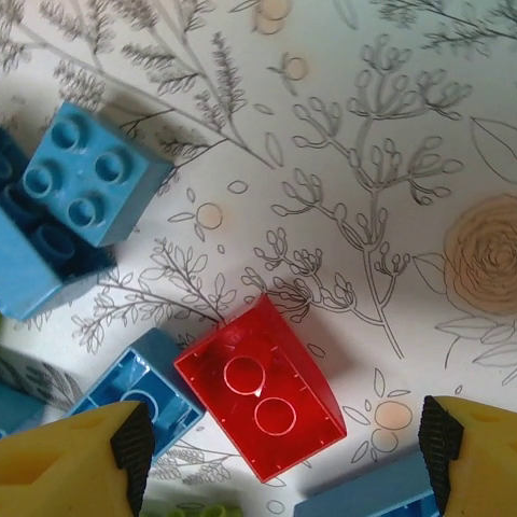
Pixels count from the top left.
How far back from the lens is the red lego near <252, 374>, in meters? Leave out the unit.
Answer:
0.127
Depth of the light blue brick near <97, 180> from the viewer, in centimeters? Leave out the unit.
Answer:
12.1
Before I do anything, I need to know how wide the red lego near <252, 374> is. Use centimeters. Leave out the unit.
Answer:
3.4
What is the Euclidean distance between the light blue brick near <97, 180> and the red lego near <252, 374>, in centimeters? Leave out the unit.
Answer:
7.3
